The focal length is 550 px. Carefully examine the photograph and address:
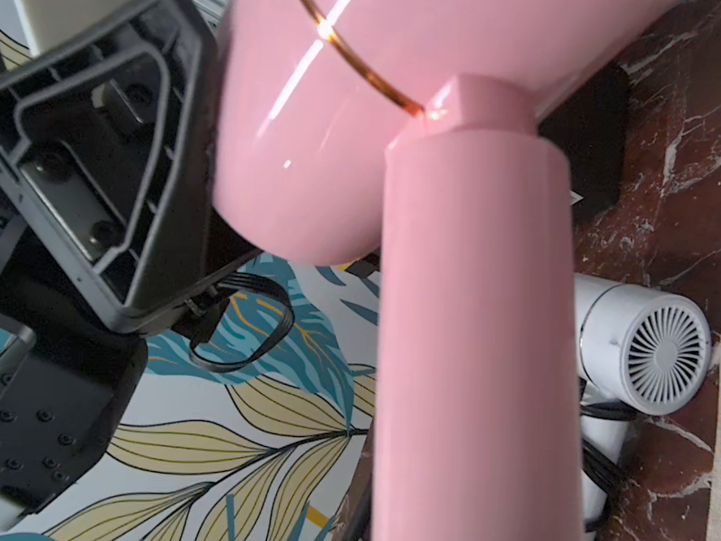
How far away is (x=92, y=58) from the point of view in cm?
14.4

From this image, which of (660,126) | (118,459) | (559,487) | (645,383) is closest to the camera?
(559,487)

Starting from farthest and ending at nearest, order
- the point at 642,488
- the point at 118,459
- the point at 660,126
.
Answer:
the point at 118,459 > the point at 660,126 > the point at 642,488

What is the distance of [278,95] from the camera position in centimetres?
11.0

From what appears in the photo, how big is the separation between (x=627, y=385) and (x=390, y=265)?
9.94 inches

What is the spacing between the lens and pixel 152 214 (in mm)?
155

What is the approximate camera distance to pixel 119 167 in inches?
6.49

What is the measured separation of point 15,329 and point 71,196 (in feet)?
0.417

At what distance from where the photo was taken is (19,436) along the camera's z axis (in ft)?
0.885

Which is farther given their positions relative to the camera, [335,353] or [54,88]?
[335,353]

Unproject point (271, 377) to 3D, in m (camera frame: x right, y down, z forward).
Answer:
(-0.116, 0.143, 0.822)

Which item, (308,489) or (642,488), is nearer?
(642,488)

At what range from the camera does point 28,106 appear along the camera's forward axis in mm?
156

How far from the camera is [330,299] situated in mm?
852

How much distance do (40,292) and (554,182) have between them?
25.4cm

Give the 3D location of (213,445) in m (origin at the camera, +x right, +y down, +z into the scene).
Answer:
(-0.188, 0.222, 0.796)

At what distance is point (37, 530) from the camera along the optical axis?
29.03 inches

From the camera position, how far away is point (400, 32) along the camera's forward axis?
8.5cm

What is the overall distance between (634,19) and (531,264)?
0.121ft

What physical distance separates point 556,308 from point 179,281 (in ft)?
0.380

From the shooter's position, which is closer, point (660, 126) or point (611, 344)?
point (611, 344)

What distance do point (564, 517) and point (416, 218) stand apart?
46 mm

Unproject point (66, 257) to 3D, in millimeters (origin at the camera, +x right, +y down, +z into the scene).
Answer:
(-77, -3, 170)
